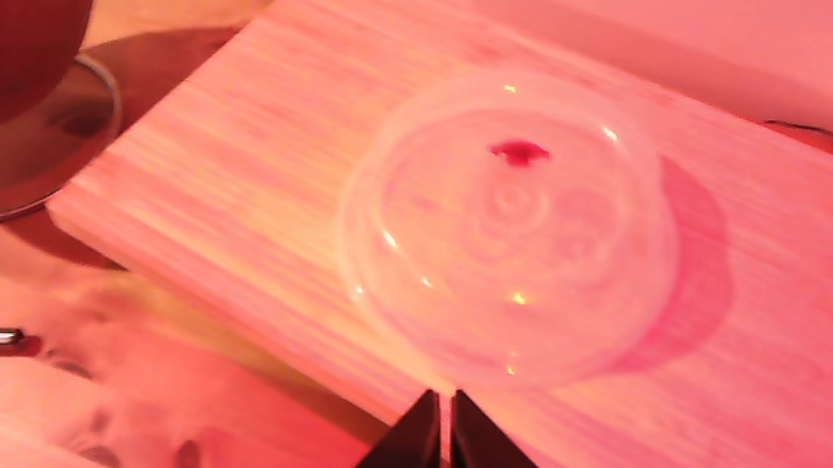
- How wide is the lid seen at [509, 226] from the gripper's point of view?
(A) 18.7 cm (B) 89.4 cm (C) 40.9 cm (D) 195.6 cm
- A
- What depth would a depth sensor at the camera report for the lid seen at [509, 226]?
(A) 69.0 cm (B) 35.7 cm (C) 133.6 cm
- B
